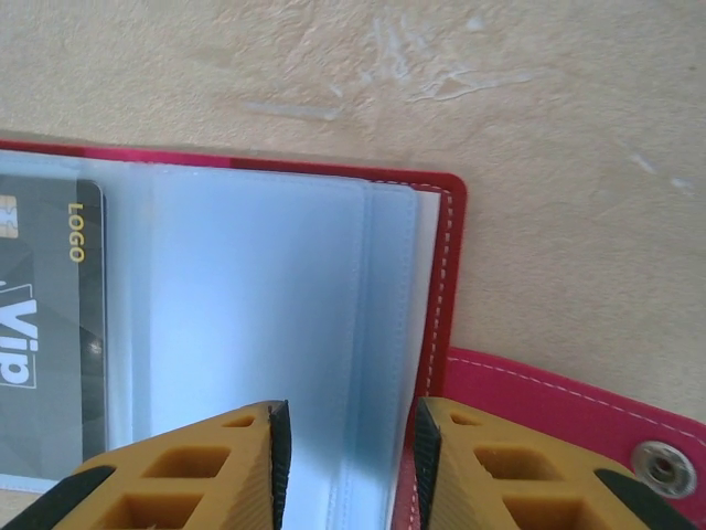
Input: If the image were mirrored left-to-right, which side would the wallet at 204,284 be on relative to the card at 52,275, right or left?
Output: Left
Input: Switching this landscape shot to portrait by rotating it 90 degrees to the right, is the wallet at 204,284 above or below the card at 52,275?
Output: Below
